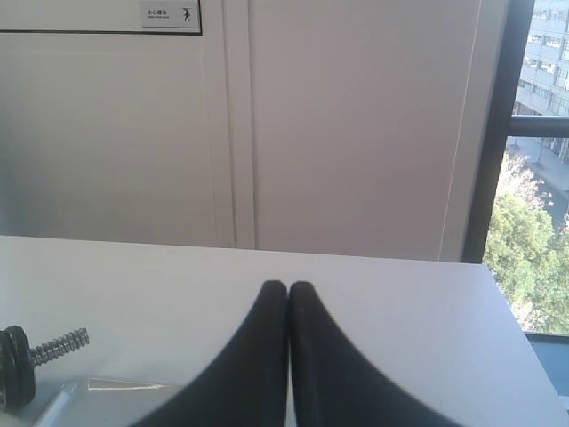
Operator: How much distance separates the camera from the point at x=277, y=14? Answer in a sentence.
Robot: Seen from the camera, the point at x=277, y=14 lies at a depth of 40.3 inches.
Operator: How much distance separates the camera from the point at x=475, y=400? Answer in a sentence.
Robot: Seen from the camera, the point at x=475, y=400 lies at a depth of 21.1 inches.
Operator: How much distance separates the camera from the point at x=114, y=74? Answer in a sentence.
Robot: Seen from the camera, the point at x=114, y=74 lies at a depth of 44.5 inches.
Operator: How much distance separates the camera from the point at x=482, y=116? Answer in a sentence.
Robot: Seen from the camera, the point at x=482, y=116 lies at a depth of 41.0 inches.
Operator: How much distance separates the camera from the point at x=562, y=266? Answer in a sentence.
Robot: Seen from the camera, the point at x=562, y=266 lies at a depth of 51.3 inches.
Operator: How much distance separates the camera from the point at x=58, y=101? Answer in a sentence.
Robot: Seen from the camera, the point at x=58, y=101 lies at a depth of 46.5 inches.
